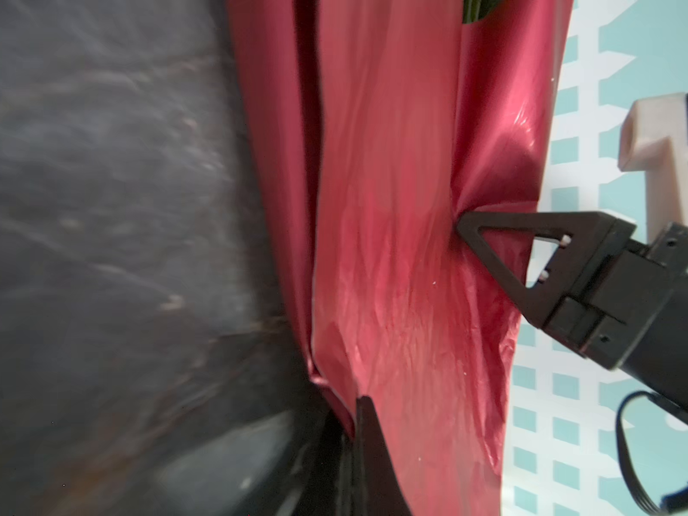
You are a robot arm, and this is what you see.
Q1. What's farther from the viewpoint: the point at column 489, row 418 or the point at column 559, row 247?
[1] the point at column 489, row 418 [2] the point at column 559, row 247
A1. [1]

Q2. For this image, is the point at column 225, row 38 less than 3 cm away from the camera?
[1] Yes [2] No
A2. [2]

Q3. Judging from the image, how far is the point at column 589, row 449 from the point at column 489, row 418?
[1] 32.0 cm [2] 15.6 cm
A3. [1]

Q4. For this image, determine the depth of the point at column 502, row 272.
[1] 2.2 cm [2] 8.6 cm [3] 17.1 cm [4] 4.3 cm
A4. [3]

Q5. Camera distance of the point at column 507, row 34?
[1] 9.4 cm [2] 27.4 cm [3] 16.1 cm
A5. [3]

